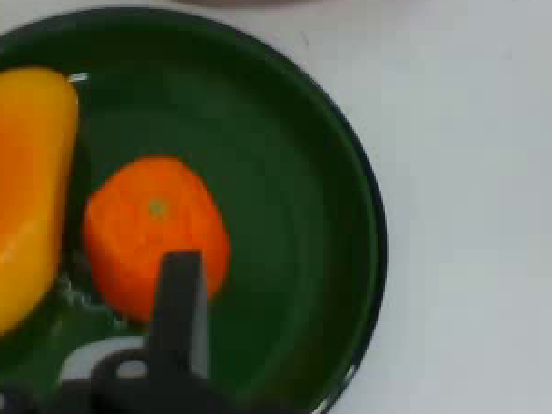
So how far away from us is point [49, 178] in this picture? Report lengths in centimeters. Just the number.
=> 45.3
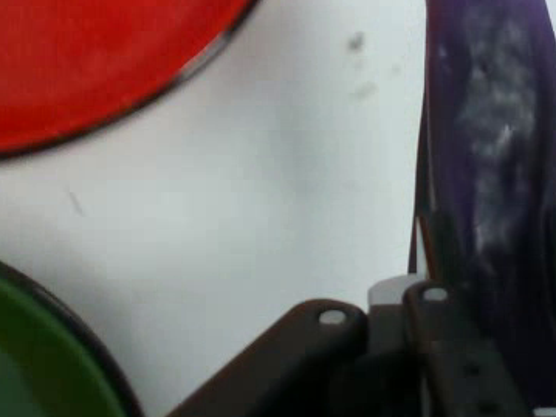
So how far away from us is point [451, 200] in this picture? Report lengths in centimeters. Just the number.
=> 19.1
